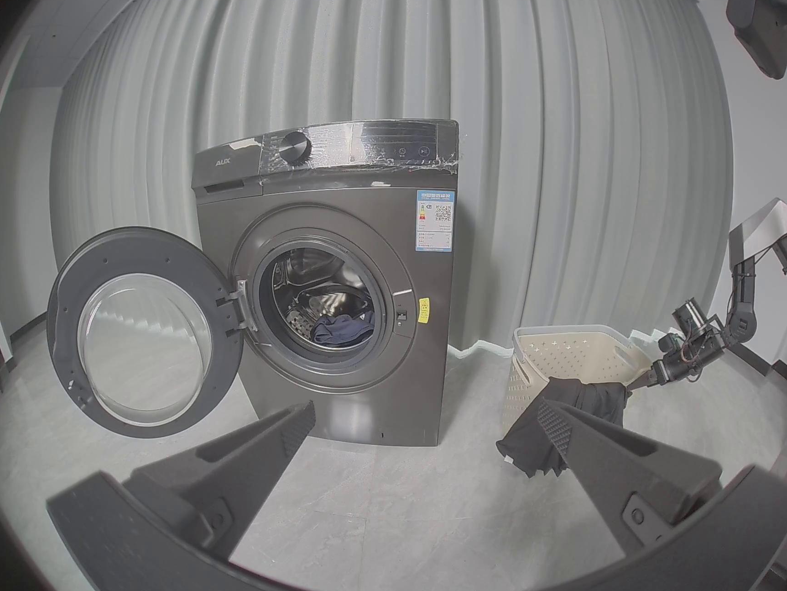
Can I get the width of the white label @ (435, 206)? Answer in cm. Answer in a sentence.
For the white label @ (435, 206), the width is 6.7 centimetres.

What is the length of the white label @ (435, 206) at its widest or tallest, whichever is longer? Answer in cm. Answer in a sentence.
Physically, the white label @ (435, 206) is about 10.8 centimetres in length.

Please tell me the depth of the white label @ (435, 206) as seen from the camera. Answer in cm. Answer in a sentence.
Looking through the camera, the white label @ (435, 206) is about 41.2 centimetres away.

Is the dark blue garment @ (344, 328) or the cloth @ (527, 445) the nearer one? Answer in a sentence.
For the dark blue garment @ (344, 328) versus the cloth @ (527, 445), closer to the camera is the cloth.

